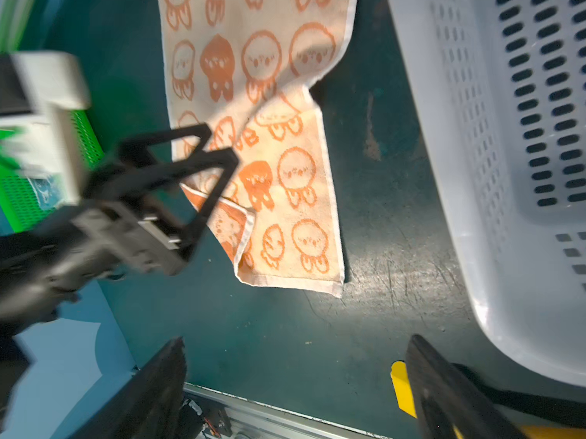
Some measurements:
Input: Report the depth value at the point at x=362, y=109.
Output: ~9.1 inches.
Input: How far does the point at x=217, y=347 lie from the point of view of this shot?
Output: ~19.3 inches.
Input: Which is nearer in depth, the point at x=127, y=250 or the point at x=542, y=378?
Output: The point at x=127, y=250.
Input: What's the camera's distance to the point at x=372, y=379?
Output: ~12.9 inches.
